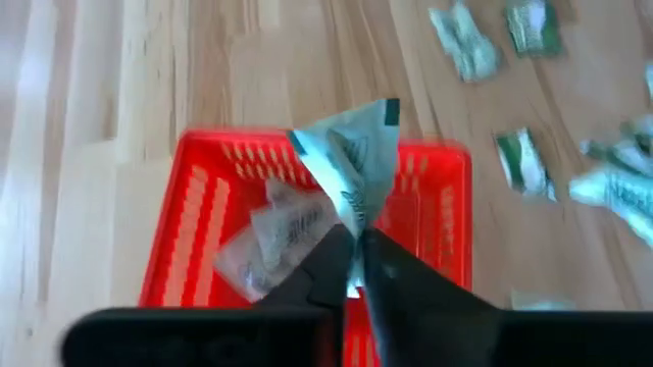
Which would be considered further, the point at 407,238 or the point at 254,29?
the point at 254,29

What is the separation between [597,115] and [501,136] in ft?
0.23

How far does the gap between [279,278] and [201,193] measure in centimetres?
6.8

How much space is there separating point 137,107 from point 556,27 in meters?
0.32

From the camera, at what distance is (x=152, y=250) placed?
0.530 feet

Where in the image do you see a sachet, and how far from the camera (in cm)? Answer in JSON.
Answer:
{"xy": [275, 230], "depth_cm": 19.5}

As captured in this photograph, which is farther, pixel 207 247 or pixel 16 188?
pixel 16 188

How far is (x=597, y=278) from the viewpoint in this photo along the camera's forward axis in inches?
7.52

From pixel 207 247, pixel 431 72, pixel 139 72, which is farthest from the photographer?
pixel 139 72

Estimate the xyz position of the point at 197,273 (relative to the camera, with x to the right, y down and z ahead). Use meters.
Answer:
(-0.075, 0.050, 0.188)

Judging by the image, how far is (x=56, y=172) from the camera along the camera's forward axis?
0.24 meters

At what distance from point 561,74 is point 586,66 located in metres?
0.02

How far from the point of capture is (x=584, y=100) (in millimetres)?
223

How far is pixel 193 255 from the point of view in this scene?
18.6cm

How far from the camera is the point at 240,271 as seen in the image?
0.650 ft

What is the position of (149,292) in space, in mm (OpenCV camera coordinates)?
(-86, 50, 157)

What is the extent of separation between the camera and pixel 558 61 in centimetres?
23.3

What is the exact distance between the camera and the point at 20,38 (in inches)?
11.15
